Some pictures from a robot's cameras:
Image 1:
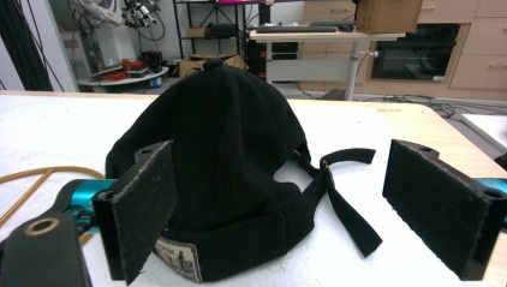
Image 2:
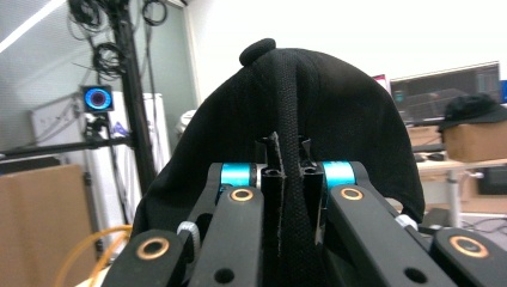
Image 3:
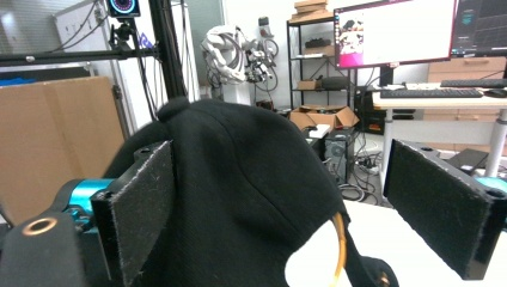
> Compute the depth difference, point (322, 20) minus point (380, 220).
About 231.8 centimetres.
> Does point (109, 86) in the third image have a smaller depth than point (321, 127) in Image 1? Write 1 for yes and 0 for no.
0
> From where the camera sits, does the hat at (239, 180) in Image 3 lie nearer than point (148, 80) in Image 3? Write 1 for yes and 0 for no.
1
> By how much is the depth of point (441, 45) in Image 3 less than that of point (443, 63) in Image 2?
84.7 centimetres.
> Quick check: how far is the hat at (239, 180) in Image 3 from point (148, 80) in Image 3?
About 151.0 centimetres.
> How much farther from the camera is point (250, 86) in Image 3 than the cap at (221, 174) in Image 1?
322.8 centimetres.
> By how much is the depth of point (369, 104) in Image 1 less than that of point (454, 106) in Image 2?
78.0 centimetres.
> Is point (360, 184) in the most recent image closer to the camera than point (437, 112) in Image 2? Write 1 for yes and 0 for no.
0
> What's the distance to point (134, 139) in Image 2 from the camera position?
About 140.0 centimetres.
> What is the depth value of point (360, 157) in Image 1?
About 26.5 centimetres.
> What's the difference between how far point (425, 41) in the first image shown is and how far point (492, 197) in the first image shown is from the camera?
About 202.9 centimetres.
